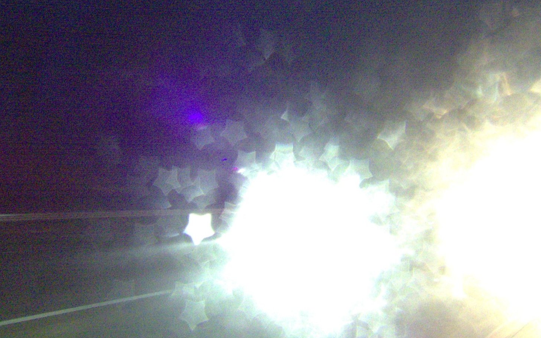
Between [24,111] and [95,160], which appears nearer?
[24,111]

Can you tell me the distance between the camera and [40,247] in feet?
31.1

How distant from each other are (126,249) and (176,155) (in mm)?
19156

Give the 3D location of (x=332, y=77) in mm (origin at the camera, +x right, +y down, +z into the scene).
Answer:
(198, -279, 1210)

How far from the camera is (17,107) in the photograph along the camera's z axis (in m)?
34.9

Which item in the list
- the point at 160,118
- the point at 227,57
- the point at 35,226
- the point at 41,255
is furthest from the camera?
the point at 160,118

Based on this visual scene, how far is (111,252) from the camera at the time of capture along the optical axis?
862 cm

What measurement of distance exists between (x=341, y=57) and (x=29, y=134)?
4227 centimetres

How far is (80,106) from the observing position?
30425mm

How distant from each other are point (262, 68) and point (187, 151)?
95.3 feet

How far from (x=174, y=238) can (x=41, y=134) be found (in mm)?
32335

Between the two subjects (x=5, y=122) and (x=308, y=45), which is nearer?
(x=308, y=45)

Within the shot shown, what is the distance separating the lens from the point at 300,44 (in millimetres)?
1311

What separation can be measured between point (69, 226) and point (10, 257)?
9991 millimetres

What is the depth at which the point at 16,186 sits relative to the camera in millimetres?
34685

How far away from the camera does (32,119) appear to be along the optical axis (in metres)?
35.8

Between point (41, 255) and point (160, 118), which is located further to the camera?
point (160, 118)

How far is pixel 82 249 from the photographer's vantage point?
363 inches

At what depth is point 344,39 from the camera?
1091 mm

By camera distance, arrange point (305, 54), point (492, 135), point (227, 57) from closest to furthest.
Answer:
point (305, 54) < point (227, 57) < point (492, 135)

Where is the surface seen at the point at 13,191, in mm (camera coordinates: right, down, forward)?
(-25028, 2122, 34679)

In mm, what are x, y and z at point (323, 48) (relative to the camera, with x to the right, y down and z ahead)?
(172, -379, 1247)

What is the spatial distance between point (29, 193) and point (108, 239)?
39805 millimetres
